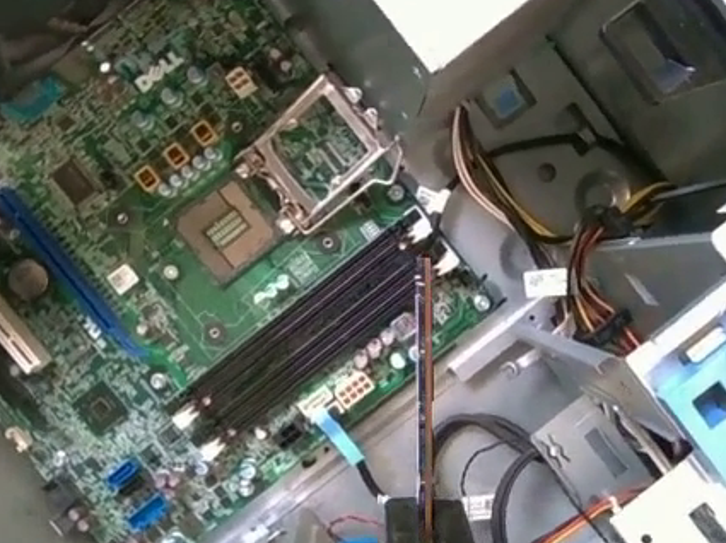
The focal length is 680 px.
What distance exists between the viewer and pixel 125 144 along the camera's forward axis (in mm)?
350

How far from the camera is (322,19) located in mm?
299

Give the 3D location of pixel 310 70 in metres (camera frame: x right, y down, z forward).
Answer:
(-0.027, -0.102, 0.351)

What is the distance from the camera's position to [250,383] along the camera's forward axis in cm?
34.5

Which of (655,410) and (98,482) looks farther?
(98,482)

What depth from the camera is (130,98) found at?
0.35m

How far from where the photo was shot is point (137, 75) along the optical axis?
1.149 ft

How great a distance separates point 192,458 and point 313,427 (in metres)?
0.07

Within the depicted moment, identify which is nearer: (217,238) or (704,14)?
(704,14)

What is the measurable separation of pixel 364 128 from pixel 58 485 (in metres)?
0.24

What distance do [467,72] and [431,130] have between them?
9.0 cm

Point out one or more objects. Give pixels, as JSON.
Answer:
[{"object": "ram", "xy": [424, 391]}]

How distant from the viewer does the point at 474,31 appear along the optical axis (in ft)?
0.68

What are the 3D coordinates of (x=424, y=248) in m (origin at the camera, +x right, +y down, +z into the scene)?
(0.031, -0.011, 0.342)

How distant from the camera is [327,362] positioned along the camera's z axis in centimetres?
34.5

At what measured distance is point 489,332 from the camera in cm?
35.8

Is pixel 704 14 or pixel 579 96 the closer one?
pixel 704 14

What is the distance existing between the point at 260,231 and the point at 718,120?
0.21 m
